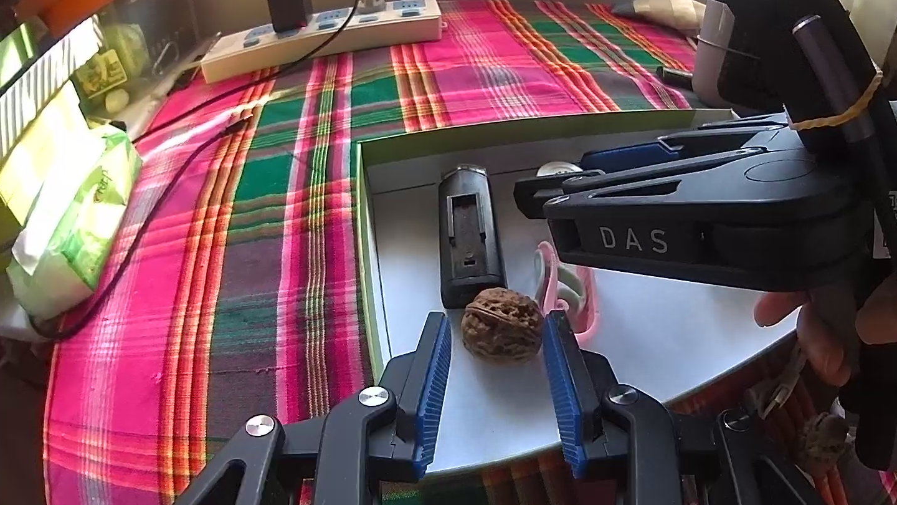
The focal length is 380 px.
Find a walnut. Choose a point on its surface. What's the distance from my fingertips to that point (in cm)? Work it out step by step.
Where the fingertips would meet: pixel (494, 325), depth ≈ 13.1 cm
Walnut: pixel (503, 322), depth ≈ 12.6 cm
Forward = object depth − fingertip depth = 12.6 − 13.1 = -0.5 cm
Right of the fingertips ≈ 0.3 cm
Down from the fingertips ≈ -0.2 cm
Distance = √(forward² + right² + down²) = √((-0.5)² + 0.3² + (-0.2)²) = 0.6 cm
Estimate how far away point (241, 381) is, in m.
0.125
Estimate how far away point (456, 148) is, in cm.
18.8
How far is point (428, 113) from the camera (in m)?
0.245
